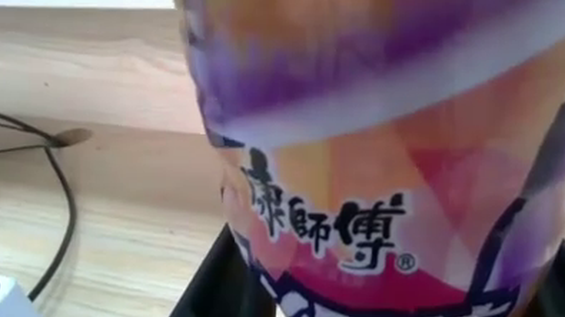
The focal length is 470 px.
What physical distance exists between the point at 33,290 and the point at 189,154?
0.20m

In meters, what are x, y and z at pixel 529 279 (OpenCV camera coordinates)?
(0.040, 0.020, 0.070)

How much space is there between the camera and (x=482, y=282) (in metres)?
0.07

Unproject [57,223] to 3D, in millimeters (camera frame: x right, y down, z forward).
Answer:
(-186, 56, 415)

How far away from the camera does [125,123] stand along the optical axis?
56.8cm

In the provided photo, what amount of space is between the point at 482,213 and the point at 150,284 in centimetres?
30.2

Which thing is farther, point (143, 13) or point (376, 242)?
point (143, 13)

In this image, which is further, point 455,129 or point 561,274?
point 561,274

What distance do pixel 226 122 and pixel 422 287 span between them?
3.7 cm

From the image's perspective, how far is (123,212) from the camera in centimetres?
41.7

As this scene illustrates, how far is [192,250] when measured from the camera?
353 mm

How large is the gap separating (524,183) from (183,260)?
311 millimetres

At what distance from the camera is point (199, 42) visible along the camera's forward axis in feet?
0.21

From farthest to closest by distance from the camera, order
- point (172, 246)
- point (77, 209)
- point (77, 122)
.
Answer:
point (77, 122)
point (77, 209)
point (172, 246)

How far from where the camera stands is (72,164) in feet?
1.66

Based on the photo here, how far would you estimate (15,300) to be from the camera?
0.24 meters

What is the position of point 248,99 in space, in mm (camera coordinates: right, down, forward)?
(-4, -8, 62)

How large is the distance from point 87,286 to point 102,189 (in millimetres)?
134

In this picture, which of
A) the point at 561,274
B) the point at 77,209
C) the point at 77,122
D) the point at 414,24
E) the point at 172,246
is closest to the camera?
the point at 414,24

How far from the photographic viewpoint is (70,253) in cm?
37.6

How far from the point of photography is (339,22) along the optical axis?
0.05 metres

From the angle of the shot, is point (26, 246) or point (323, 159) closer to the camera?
point (323, 159)

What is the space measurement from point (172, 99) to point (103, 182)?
11.4 cm
